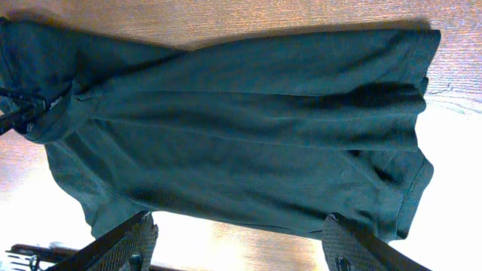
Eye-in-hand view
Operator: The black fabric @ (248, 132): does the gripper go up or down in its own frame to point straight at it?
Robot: It's down.
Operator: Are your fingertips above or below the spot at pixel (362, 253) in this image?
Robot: In the image, the fingertips are above the spot at pixel (362, 253).
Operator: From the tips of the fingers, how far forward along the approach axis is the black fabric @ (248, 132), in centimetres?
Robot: Still 22.2 centimetres.
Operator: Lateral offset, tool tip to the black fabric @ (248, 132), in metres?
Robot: 0.012 metres right, more or less.
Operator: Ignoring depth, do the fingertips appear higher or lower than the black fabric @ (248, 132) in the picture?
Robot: In the picture, the fingertips appear lower than the black fabric @ (248, 132).
